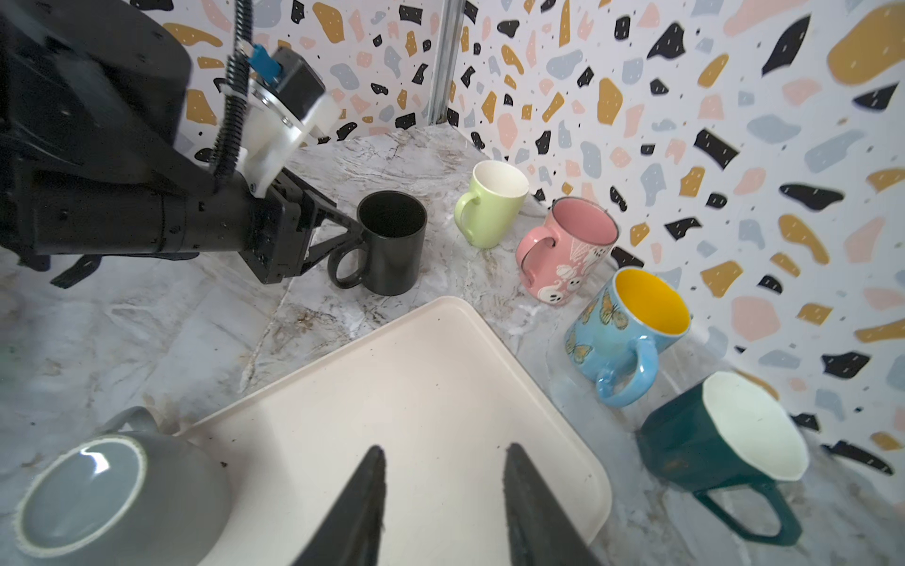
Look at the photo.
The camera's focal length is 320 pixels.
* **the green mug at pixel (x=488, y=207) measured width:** 77 mm
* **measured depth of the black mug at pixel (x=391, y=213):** 405 mm
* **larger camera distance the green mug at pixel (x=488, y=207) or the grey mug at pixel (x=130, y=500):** The green mug
